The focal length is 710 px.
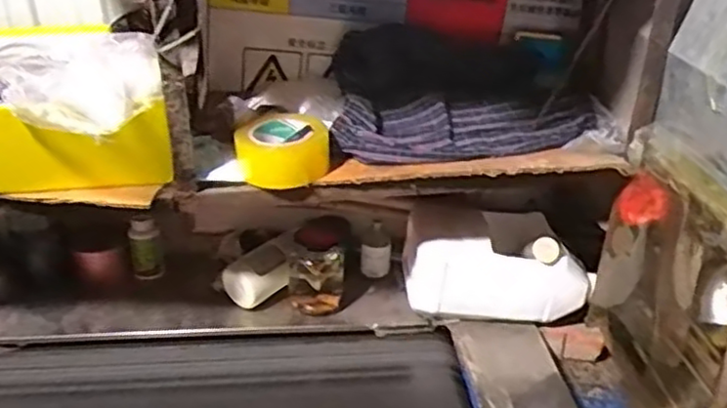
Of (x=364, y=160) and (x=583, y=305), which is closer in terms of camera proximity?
(x=364, y=160)

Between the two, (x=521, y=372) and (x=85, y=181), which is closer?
(x=85, y=181)

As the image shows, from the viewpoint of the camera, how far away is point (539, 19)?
1103 millimetres

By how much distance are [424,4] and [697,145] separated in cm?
46.0

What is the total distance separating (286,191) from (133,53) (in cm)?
24.6

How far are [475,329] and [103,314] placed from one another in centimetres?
55.5

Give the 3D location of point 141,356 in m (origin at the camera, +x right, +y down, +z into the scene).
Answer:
(-0.313, 0.215, 0.995)

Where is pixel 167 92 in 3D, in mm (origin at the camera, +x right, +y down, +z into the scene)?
(-219, -125, 790)

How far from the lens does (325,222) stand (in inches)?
47.64

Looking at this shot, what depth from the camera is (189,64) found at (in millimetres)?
864

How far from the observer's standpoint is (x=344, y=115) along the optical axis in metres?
0.98

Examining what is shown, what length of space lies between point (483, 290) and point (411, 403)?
0.21 meters

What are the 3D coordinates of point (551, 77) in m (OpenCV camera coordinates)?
(0.308, -0.207, 1.157)

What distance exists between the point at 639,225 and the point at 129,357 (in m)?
0.73

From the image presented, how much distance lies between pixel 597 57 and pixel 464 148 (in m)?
0.26

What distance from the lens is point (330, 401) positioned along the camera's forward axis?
915 mm

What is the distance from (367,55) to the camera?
1.05 metres

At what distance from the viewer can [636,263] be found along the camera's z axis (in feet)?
3.29

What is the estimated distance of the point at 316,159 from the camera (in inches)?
35.51

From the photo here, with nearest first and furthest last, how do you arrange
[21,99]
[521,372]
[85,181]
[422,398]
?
[21,99]
[85,181]
[422,398]
[521,372]

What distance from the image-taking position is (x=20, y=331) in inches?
39.79

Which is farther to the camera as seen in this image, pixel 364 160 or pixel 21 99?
pixel 364 160

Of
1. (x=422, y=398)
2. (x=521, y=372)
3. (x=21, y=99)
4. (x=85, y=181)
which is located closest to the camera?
(x=21, y=99)
